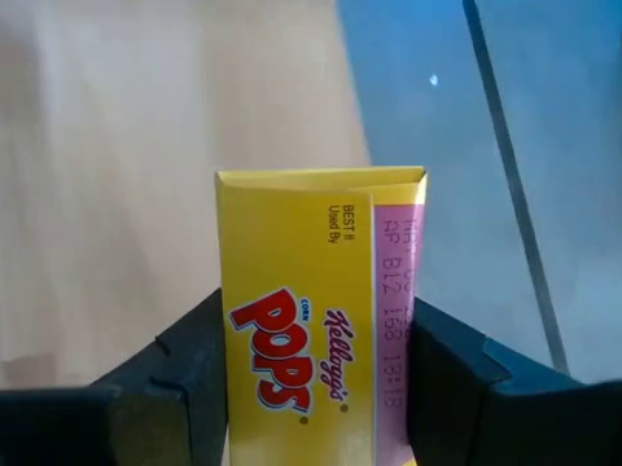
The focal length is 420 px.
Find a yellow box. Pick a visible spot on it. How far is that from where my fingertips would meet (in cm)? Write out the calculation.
Where the fingertips would meet: pixel (313, 305), depth ≈ 10.9 cm
Yellow box: pixel (322, 225), depth ≈ 8.0 cm
Forward = object depth - fingertip depth = 8.0 - 10.9 = -2.9 cm
Right of the fingertips ≈ -0.1 cm
Down from the fingertips ≈ -2.0 cm
Distance = √(forward² + right² + down²) = √((-2.9)² + (-0.1)² + (-2.0)²) = 3.5 cm
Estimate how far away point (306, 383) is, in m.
0.084
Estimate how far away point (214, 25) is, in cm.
27.1
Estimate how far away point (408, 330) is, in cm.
8.5
